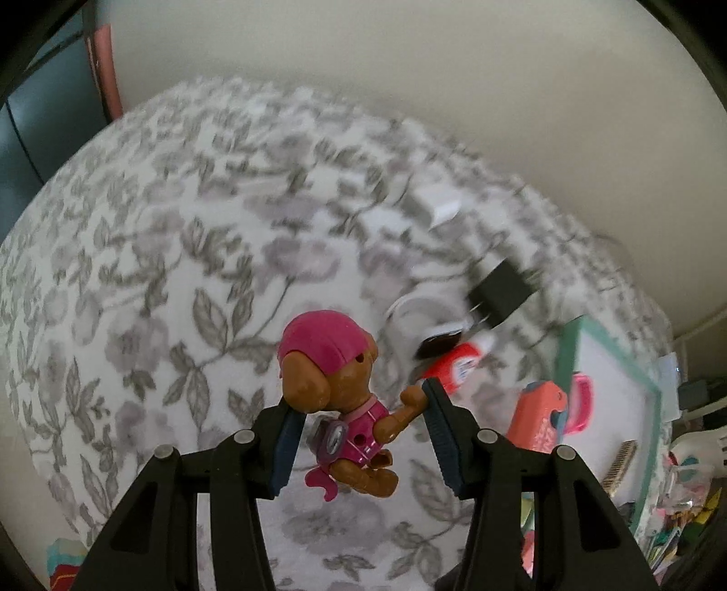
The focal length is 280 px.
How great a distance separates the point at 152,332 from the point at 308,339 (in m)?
0.174

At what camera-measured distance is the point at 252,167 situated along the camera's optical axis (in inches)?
10.64

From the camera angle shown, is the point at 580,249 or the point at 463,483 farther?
the point at 580,249

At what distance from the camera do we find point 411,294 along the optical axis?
0.213 m

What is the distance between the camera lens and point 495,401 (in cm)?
20.2

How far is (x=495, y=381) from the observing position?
0.209m

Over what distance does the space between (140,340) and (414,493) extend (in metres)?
0.243

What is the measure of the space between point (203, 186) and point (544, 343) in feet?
1.291

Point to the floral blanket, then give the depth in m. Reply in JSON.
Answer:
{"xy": [136, 273], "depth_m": 0.197}

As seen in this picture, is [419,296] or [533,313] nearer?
[419,296]

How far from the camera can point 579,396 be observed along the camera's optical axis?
209 mm

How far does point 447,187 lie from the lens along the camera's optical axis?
0.297m

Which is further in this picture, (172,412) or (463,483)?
(172,412)

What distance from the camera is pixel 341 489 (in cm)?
16.1

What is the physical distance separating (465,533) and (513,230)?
0.315 m

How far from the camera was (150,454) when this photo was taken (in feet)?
0.468

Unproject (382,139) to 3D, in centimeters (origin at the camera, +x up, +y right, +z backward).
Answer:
(23.2, 2.7, -32.3)

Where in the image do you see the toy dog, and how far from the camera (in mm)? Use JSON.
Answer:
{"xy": [338, 400], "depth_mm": 95}

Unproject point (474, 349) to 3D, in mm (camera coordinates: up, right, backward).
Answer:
(-28, 85, -198)
